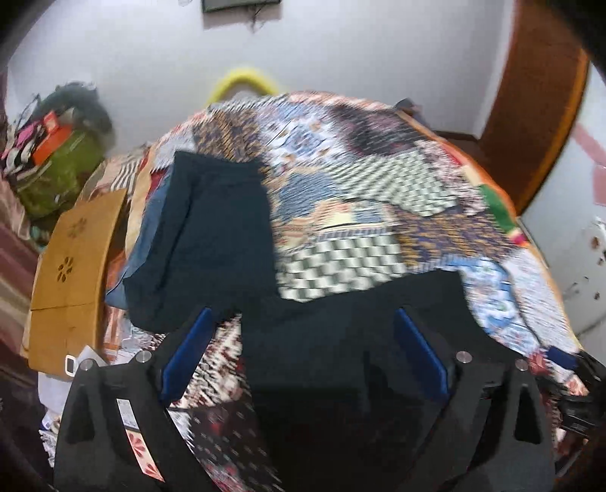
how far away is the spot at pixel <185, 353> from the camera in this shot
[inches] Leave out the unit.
2.9
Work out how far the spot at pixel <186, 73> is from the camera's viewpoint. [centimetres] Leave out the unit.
90.4
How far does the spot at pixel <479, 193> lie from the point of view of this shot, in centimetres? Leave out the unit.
39.5
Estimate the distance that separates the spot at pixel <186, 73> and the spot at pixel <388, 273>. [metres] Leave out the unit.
1.384
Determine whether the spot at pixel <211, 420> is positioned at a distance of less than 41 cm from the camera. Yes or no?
yes
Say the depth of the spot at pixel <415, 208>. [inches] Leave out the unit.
16.0
